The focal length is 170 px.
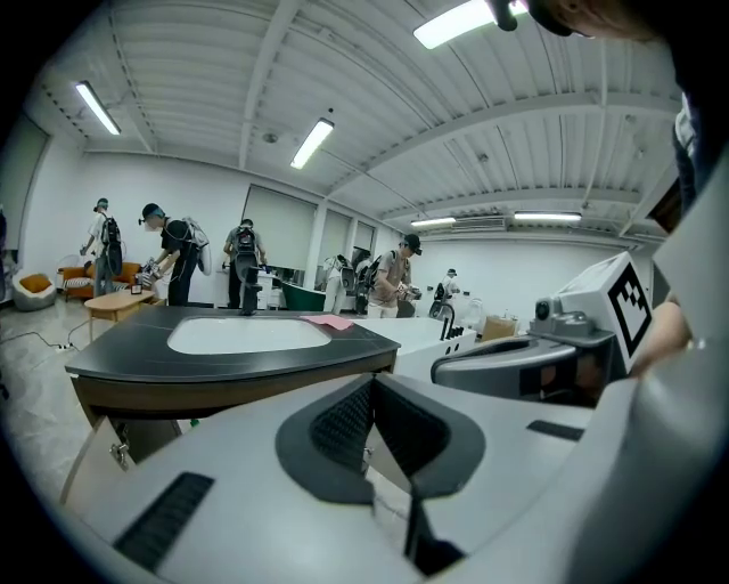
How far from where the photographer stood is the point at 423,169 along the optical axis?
2.44 meters

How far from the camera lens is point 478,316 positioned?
3.61 metres

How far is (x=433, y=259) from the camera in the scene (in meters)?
4.94

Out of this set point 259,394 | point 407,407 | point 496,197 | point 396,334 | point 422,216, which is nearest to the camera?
point 407,407

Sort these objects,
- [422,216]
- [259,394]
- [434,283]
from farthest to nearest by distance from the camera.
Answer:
[434,283], [422,216], [259,394]

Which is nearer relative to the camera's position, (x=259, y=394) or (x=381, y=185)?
(x=259, y=394)

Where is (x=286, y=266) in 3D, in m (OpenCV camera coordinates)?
(-1.816, -0.569, 3.647)

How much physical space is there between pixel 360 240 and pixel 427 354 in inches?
163.71

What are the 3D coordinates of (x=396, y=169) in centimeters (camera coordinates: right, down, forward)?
(49.8, -207.1, 254.9)

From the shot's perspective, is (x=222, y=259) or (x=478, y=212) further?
(x=478, y=212)

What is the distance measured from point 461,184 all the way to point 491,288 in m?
2.49

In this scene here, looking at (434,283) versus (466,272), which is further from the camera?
(434,283)

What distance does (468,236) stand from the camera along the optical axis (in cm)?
390.6

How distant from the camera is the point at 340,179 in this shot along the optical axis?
10.590 feet

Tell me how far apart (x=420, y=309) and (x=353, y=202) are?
3.59 m

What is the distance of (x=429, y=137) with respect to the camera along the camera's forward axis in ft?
5.23

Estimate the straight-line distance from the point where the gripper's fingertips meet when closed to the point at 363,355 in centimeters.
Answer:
35.1

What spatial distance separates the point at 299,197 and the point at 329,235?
1174 millimetres

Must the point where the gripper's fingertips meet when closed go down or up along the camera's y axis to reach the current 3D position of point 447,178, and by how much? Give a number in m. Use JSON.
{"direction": "up", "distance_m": 2.028}

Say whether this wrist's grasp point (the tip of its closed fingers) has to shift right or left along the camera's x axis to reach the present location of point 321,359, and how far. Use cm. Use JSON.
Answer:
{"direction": "left", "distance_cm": 11.1}

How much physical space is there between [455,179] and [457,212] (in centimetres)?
126.9

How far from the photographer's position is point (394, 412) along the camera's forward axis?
0.267 feet

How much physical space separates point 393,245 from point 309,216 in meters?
2.75

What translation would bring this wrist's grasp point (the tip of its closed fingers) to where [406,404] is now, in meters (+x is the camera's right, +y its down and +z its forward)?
(0.011, 0.001, -0.036)

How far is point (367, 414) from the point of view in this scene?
0.09 m

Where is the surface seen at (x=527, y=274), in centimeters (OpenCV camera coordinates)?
(358.3, -38.8, 303.5)

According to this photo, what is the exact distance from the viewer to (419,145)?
5.669 feet
